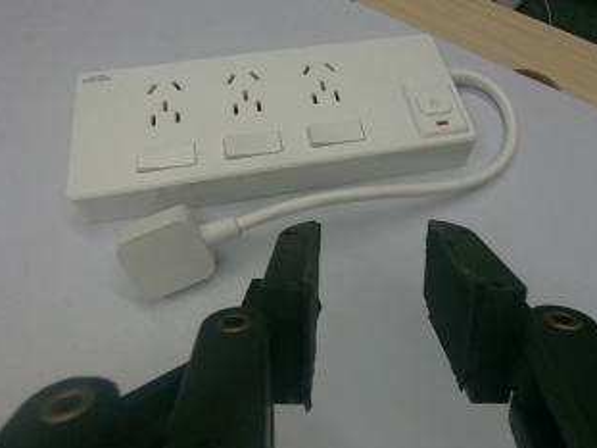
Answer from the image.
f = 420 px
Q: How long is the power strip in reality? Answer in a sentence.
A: At full length, the power strip measures close to 21.3 cm.
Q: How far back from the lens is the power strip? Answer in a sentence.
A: In camera coordinates, the power strip has a depth of 22.9 cm.
